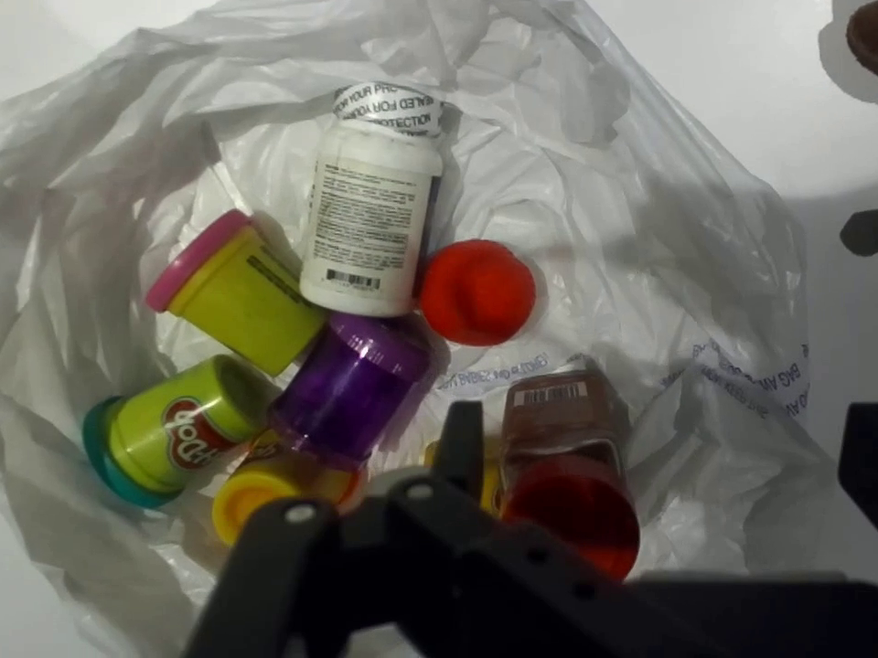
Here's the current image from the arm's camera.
The horizontal direction the red cap at column 566, row 494 must move in the image to reach the plastic bag at column 167, row 138 is left.
If the purple container at column 363, row 368 were picked up and set down at the red cap at column 566, row 494, it would have traveled across the image to the right.
In image terms, the vertical direction the purple container at column 363, row 368 must move to reach the red cap at column 566, row 494 is down.
Toward the purple container at column 363, row 368, the plastic bag at column 167, row 138 must move in the image in this vertical direction: down.
